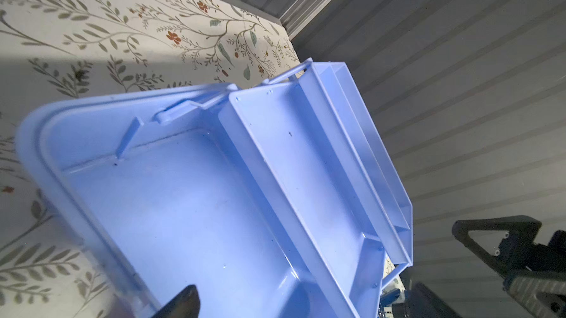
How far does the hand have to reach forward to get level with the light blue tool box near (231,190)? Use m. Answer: 0.14
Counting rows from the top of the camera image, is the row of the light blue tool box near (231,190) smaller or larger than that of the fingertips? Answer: smaller
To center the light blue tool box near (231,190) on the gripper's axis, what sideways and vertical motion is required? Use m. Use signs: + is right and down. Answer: -0.08, 0.03
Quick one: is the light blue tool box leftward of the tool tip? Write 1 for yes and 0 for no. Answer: 1
